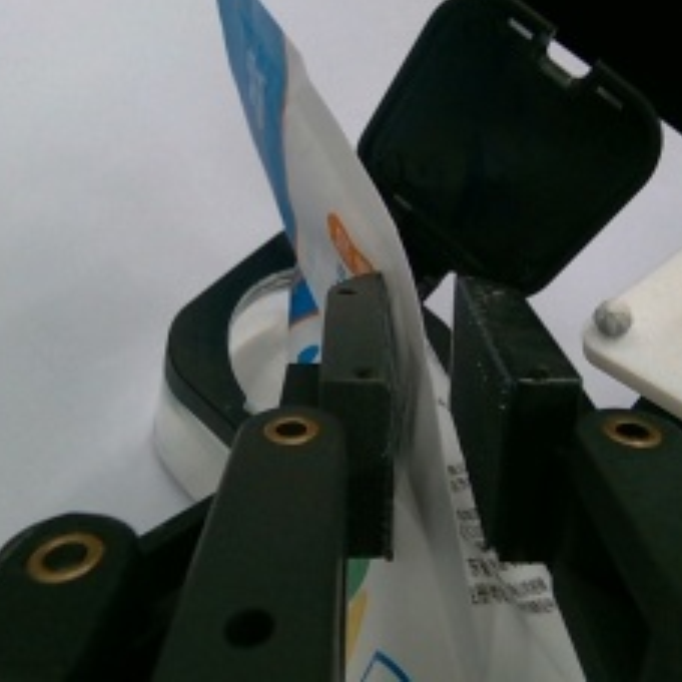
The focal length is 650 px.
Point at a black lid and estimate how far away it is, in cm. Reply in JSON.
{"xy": [506, 148], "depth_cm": 18.3}
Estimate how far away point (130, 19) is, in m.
0.350
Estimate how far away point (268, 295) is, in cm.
19.5
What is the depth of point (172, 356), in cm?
17.3
